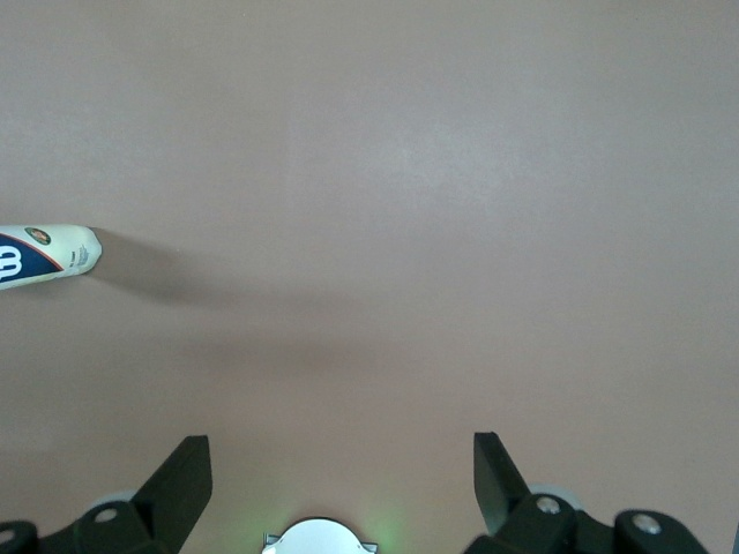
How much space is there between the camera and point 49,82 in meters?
0.627

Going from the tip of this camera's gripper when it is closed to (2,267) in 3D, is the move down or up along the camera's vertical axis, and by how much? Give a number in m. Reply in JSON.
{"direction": "up", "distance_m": 0.072}

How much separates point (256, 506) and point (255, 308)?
0.325 meters

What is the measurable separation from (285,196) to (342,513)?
50.8 cm

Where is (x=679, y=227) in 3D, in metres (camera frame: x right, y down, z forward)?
(0.454, -0.075, 0.653)

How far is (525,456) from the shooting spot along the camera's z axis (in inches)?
27.70

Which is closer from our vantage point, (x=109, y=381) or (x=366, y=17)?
(x=366, y=17)

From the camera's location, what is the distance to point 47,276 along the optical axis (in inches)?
22.03

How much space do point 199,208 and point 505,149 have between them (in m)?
0.451

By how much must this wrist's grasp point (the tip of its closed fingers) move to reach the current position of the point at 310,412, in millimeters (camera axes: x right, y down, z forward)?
(-86, 148, 529)

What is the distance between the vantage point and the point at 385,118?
0.632 meters

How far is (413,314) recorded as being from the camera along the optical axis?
0.672 m

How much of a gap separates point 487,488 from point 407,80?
60.0 centimetres

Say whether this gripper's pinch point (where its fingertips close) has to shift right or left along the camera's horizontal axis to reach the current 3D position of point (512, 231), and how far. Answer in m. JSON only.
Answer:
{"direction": "right", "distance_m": 0.216}

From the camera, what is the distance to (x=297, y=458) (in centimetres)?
70.4

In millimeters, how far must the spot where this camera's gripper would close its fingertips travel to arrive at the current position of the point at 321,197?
519

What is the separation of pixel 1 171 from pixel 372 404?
2.114 ft

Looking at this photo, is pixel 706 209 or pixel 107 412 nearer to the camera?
pixel 706 209

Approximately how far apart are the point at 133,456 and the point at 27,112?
0.537 metres

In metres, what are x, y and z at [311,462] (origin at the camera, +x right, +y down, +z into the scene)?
(-0.096, 0.290, 0.705)

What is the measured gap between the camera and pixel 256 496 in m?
0.713

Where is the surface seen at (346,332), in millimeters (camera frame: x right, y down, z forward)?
(-38, 82, 676)

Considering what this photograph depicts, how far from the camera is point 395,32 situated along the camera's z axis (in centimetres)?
61.7

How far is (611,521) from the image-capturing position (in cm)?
71.9
